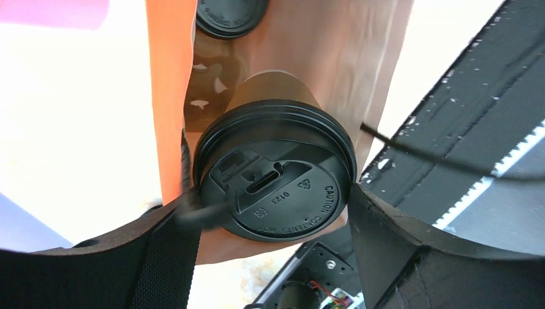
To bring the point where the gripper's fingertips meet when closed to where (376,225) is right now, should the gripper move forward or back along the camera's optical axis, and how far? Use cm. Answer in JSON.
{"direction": "back", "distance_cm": 4.7}

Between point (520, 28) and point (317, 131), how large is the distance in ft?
1.04

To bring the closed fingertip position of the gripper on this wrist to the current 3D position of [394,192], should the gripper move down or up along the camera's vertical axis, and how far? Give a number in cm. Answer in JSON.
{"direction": "down", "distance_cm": 3.3}

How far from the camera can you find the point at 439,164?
35.4 centimetres

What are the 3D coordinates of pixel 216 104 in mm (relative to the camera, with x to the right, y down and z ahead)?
(-82, -68, 377)

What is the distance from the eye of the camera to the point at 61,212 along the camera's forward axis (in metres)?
0.56

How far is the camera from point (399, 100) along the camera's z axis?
347 mm

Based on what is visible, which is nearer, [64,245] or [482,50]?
[482,50]

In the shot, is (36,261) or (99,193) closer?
(36,261)

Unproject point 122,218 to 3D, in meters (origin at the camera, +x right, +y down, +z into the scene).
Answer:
(-0.294, 0.121, 0.524)

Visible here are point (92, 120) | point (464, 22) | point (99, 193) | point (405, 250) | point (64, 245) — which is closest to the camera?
point (405, 250)

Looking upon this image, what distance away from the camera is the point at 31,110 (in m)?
0.50

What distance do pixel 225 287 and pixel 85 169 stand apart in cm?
33.9

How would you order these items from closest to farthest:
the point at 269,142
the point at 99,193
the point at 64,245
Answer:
the point at 269,142, the point at 99,193, the point at 64,245

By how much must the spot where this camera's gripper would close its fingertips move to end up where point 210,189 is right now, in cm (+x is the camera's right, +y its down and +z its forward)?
(-3.2, -0.2, -1.5)

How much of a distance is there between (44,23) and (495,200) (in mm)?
615

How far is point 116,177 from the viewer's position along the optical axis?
1.630 ft

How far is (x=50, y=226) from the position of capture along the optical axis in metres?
0.58

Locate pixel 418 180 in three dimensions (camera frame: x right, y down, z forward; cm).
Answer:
(18.8, 3.4, 36.7)

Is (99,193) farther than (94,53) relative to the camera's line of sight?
Yes

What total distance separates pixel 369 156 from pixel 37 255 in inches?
14.68

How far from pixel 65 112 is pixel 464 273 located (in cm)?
59.6

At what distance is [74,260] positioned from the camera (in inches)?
1.99

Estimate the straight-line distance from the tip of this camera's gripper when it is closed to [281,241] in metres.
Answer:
0.04

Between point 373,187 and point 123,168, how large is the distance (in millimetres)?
417

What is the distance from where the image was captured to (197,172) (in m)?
0.14

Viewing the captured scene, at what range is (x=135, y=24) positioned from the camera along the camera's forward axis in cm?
40.0
